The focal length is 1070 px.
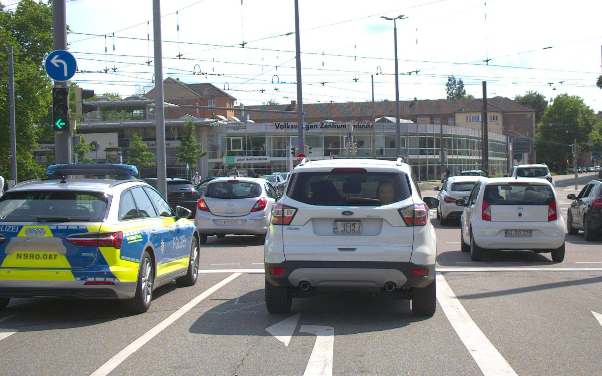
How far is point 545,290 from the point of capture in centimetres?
1437

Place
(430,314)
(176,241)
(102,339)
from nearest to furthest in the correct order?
(102,339) → (430,314) → (176,241)

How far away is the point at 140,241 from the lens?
36.4 feet

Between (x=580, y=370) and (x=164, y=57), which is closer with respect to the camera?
(x=580, y=370)

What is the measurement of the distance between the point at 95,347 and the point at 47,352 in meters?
0.46

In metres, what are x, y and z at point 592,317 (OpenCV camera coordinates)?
(3.19, 1.44, 11.66)

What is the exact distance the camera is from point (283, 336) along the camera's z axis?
10.2m

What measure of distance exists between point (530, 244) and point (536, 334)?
7.84m

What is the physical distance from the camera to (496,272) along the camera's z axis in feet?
55.6

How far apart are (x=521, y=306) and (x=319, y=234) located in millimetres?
3470

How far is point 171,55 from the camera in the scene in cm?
2753

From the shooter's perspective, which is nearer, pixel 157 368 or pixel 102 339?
pixel 157 368

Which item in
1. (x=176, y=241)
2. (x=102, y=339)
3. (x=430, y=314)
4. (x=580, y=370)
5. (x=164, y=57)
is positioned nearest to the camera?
(x=580, y=370)

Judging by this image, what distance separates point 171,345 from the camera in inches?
374

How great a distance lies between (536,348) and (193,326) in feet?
11.3

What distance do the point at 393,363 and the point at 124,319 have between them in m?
3.61

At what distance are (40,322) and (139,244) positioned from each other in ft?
4.16

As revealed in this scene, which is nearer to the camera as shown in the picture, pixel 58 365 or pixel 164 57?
pixel 58 365

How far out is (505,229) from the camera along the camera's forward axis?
59.5ft

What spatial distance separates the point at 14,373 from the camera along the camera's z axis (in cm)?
829

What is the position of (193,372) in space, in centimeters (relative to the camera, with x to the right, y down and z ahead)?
(-83, 146, 842)

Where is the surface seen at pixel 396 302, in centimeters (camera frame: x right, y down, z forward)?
(100, 121, 1103)

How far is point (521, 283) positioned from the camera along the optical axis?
15.3 m
